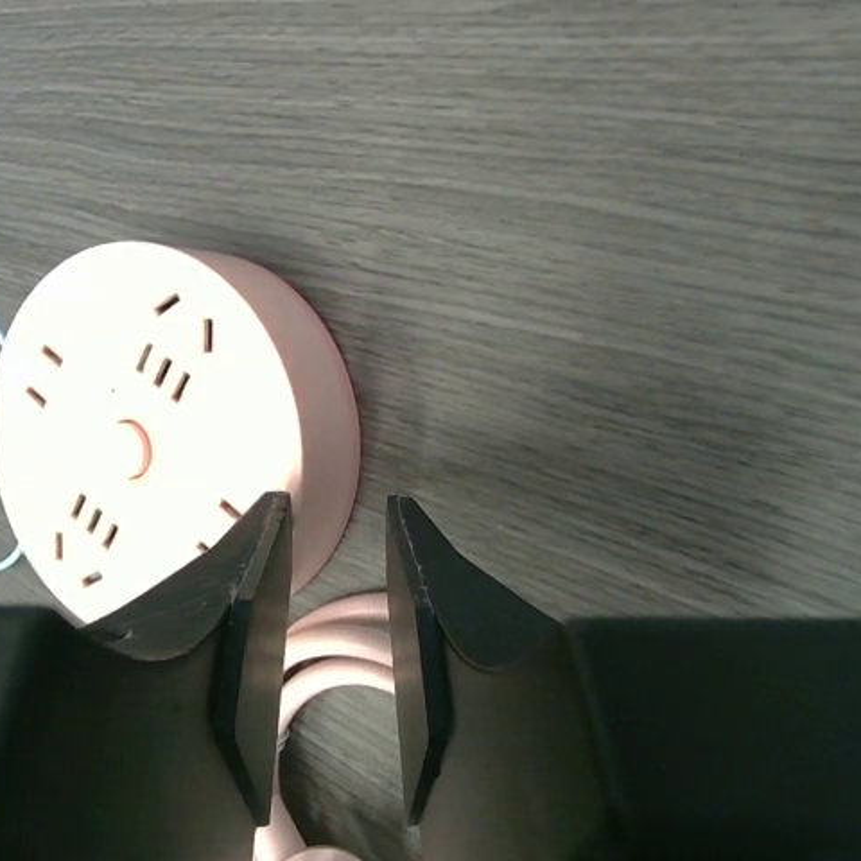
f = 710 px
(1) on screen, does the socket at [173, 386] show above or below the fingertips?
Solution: above
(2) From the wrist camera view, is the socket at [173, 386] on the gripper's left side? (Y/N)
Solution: Y
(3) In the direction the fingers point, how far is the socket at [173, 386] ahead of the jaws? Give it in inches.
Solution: 1.3
